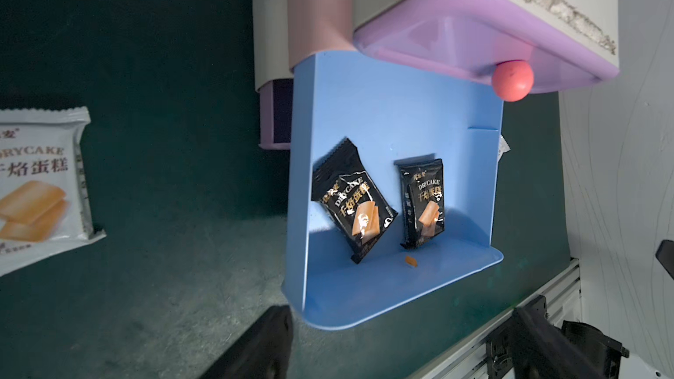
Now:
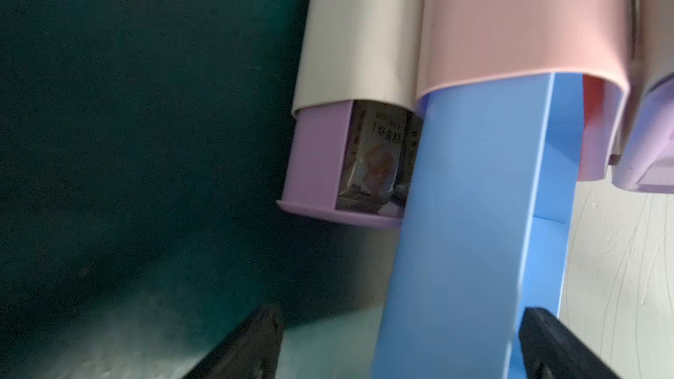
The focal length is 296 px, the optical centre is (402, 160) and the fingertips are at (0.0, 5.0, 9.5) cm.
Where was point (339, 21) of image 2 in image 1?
[262, 31]
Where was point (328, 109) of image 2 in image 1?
[266, 87]
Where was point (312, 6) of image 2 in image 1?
[255, 21]
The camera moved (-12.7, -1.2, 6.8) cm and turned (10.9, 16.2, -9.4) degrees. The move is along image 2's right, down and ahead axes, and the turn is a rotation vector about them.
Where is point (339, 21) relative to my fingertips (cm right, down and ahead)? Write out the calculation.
Same point in image 1: (262, 31)
Lens distortion: small
With the camera's turn undone = (262, 31) rotated by (-10.9, -16.2, 9.4) degrees = (180, 47)
Disparity in x = 180 − 339 = -159 px
Pixels from centre = 180 − 402 = -222 px
Depth = (focal length × move right − pixels from centre × move ahead) ÷ disparity = (296 × (-12.7) − (-222) × 6.8) ÷ (-159) = (-3759.2 − (-1509.6)) ÷ (-159) = -2249.6 ÷ (-159) = 14.1 cm
Right of the camera ≈ -3.0 cm
Down from the camera ≈ -6.3 cm
From the fingertips = (right, down, depth) − fingertips = (-3.0, -6.3, 14.1) − (0.0, 5.0, 9.5) = (-3.0, -11.3, 4.6) cm
Would closing now pinch that exact spot? no
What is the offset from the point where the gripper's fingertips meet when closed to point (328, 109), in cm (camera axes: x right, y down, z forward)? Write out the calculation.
Same point in image 1: (266, 87)
Lens distortion: small
With the camera's turn undone = (266, 87) rotated by (-10.9, -16.2, 9.4) degrees = (167, 105)
Disparity in x = 167 − 328 = -161 px
Pixels from centre = 167 − 402 = -235 px
Depth = (focal length × move right − pixels from centre × move ahead) ÷ disparity = (296 × (-12.7) − (-235) × 6.8) ÷ (-161) = (-3759.2 − (-1598)) ÷ (-161) = -2161.2 ÷ (-161) = 13.4 cm
Right of the camera = (x − centre x) × depth ÷ focal length = (328 − 402) × 13.4 ÷ 296 = -3.4 cm
Down from the camera = (y − centre y) × depth ÷ focal length = (109 − 160) × 13.4 ÷ 296 = -2.3 cm
From the fingertips = (right, down, depth) − fingertips = (-3.4, -2.3, 13.4) − (0.0, 5.0, 9.5) = (-3.4, -7.3, 3.9) cm
Would closing now pinch that exact spot? no
